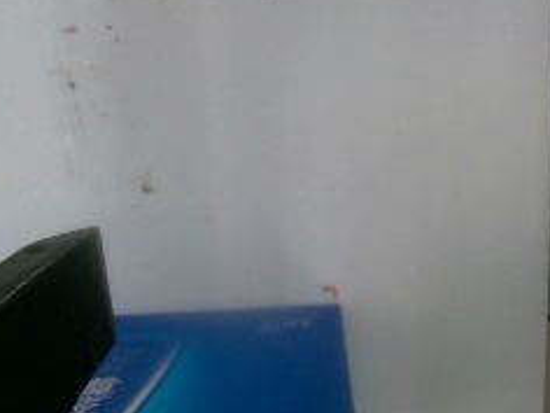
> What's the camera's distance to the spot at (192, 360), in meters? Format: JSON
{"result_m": 0.28}
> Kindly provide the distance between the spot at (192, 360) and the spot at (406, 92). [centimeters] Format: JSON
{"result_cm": 20}
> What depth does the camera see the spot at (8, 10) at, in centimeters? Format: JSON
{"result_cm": 31}
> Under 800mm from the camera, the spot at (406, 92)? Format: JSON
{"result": true}
